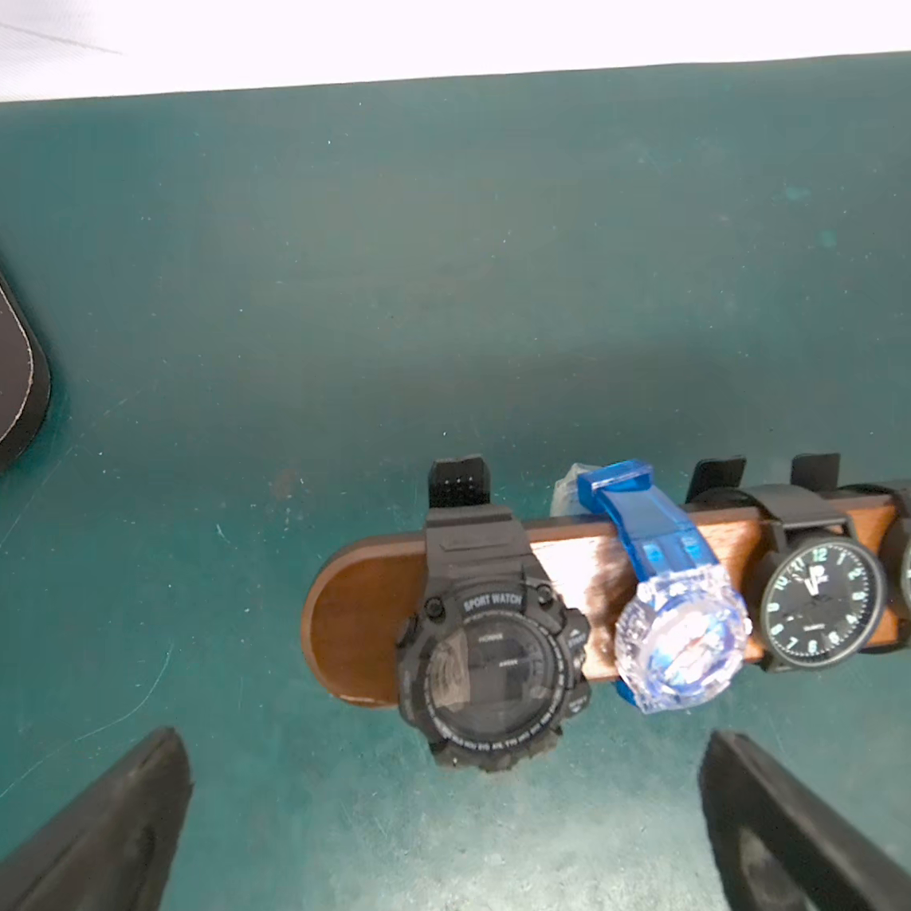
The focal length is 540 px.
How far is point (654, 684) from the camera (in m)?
0.145
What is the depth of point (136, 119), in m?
0.382
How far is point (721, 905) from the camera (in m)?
0.268
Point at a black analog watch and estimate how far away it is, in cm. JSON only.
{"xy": [821, 604], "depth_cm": 15.6}
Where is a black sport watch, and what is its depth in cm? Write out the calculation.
Position in the image: (493, 662)
Edge pixels: (414, 614), (582, 614)
Span in the image = 582 - 414 = 168 px
True span ≈ 4.3 cm
Distance = focal length × true span / span in the image = 540 × 4.3 / 168 = 13.8 cm
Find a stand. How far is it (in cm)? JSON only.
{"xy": [359, 609], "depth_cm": 15.6}
